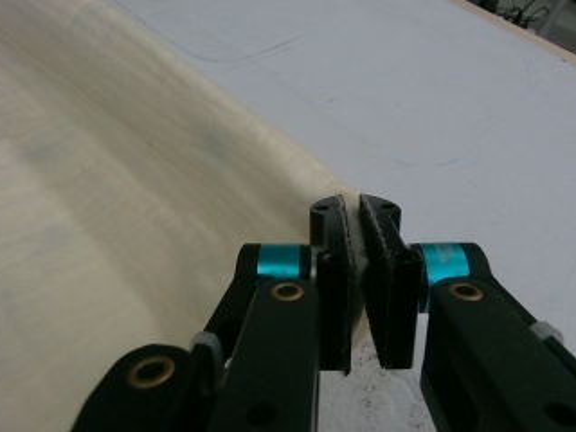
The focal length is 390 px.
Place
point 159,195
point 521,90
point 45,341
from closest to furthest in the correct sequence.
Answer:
point 45,341 → point 159,195 → point 521,90

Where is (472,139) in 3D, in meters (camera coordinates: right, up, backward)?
(0.103, 0.043, -0.213)

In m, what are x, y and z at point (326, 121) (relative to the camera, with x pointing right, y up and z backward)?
(0.021, 0.051, -0.209)

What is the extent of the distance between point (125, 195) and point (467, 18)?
298 mm

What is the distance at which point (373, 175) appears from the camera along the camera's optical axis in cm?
18.8

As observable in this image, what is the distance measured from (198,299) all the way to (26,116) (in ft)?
0.444

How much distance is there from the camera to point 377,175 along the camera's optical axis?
0.188 m

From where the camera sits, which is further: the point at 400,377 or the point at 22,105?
the point at 22,105

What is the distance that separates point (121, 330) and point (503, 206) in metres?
0.173

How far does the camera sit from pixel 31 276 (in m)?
0.141

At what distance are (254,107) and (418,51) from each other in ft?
0.441

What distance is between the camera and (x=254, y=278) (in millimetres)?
79

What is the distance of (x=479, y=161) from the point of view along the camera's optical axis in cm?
20.2

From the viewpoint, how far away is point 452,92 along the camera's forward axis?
0.783 ft

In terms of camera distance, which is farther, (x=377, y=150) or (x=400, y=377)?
(x=377, y=150)

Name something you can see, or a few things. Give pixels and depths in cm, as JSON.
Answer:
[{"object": "cloth", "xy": [92, 197], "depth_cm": 16.2}]

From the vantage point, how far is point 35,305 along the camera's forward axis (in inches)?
5.32

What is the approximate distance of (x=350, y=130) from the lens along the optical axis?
0.676 feet
